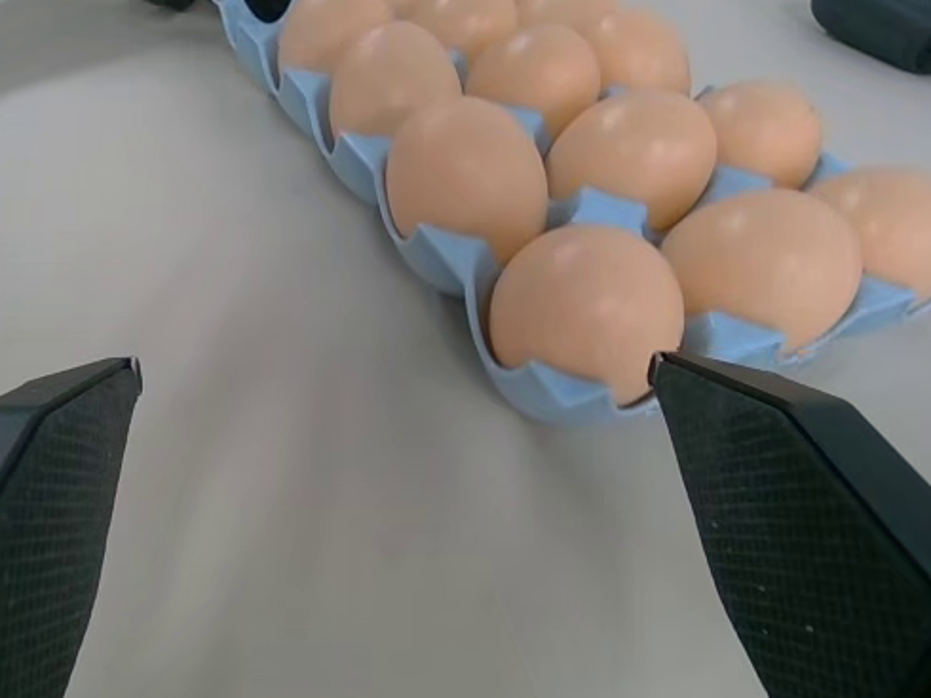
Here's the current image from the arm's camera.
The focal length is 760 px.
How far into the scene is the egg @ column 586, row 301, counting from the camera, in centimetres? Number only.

15.5

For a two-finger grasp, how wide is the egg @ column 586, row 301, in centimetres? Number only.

4.0

